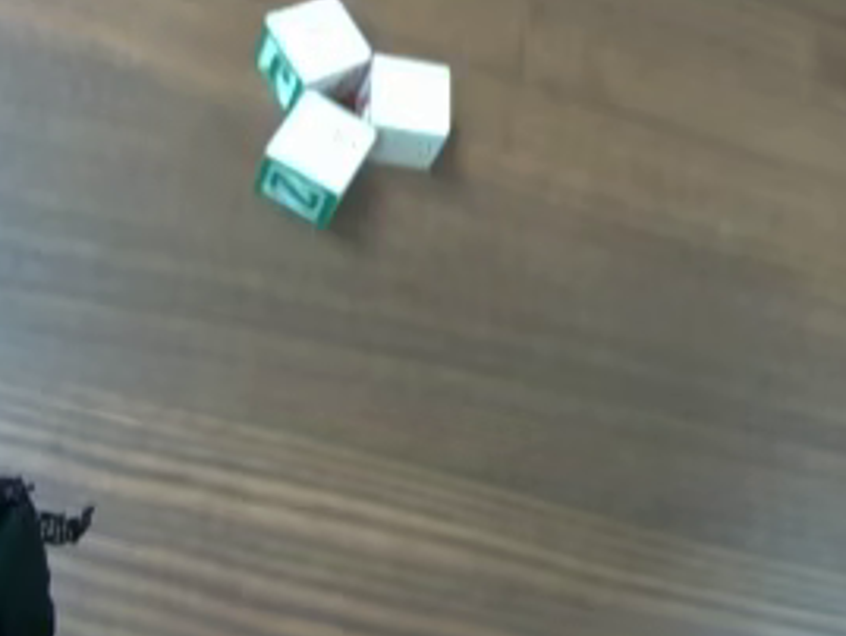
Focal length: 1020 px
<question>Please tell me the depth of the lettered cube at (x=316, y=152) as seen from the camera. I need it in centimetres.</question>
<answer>35.3 cm</answer>
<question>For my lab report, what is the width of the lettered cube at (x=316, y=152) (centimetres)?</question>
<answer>2.9 cm</answer>
